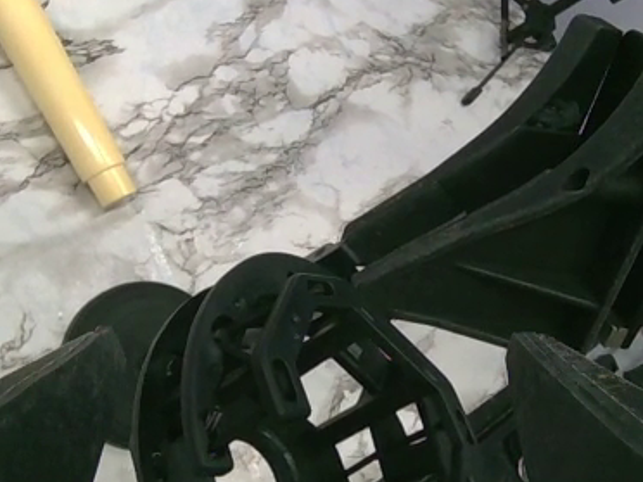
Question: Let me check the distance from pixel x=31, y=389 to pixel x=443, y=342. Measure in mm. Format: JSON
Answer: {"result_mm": 522}

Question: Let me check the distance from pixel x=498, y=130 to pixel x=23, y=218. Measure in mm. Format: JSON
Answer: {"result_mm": 317}

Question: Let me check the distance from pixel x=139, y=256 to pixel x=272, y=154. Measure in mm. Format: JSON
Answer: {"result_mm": 144}

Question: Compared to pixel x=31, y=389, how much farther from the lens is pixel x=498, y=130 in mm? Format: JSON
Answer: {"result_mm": 135}

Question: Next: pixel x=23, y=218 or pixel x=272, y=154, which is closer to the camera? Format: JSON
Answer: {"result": "pixel x=23, y=218"}

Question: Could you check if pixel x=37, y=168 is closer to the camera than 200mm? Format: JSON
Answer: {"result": false}

